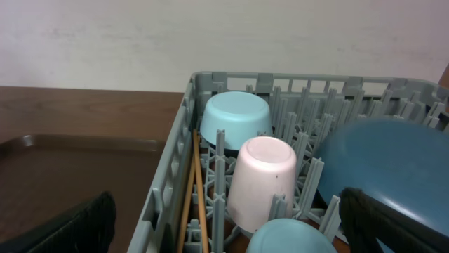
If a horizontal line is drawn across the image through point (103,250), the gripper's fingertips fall above it.
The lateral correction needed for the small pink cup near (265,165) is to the right.
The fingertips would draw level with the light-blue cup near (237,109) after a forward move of 23.7 cm.
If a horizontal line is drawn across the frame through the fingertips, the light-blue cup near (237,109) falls above it.
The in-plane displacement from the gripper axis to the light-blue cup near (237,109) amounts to 2.0 cm right and 4.5 cm down.
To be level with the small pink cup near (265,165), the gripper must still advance 10.3 cm.
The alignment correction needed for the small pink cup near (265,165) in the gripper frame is 3.9 cm right and 4.8 cm down.
